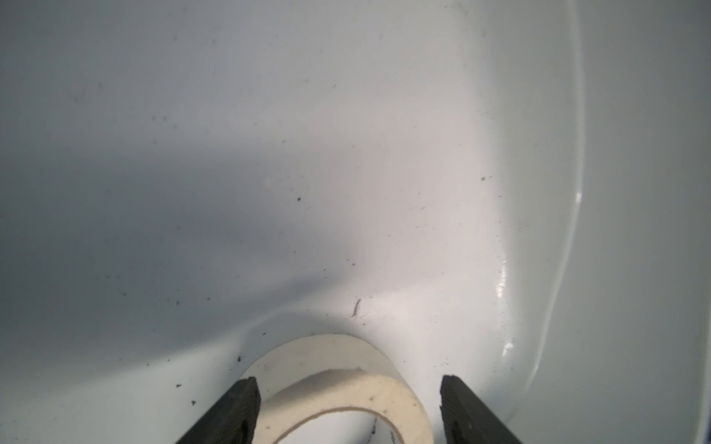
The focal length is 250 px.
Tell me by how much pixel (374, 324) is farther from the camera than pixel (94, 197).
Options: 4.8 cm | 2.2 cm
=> 4.8 cm
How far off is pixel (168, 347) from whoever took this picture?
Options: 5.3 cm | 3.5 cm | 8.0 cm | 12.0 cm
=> 12.0 cm
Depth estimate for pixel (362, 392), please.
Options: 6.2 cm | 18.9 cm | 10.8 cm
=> 10.8 cm
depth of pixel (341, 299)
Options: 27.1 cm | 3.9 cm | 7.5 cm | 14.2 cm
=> 14.2 cm
